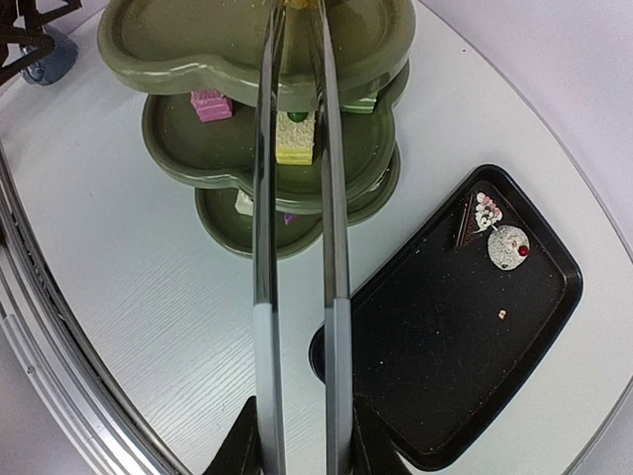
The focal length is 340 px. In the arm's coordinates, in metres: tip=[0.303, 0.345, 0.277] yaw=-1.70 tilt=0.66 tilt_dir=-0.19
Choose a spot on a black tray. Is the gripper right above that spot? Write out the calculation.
Black tray: pixel (440, 363)
Spot straight below the gripper: (295, 334)
Error right in the image ≈ 0.172 m
Error up in the image ≈ -0.044 m
Image right, in the arm's axes = (cos(yaw), sin(yaw)) = (cos(-1.70), sin(-1.70)) = (-0.129, -0.992)
Image up, in the arm's axes = (-sin(yaw), cos(yaw)) = (0.992, -0.129)
Move = error right · image right + error up · image up = 0.172 · (-0.129, -0.992) + (-0.044) · (0.992, -0.129) = (-0.066, -0.165) m
Target = tip + move = (0.303, 0.345) + (-0.066, -0.165) = (0.237, 0.180) m
Length of the move = √((-0.066)² + (-0.165)²) = 0.178 m
Lined up (within 0.02 m)? 0.178 ≥ 0.02, so no
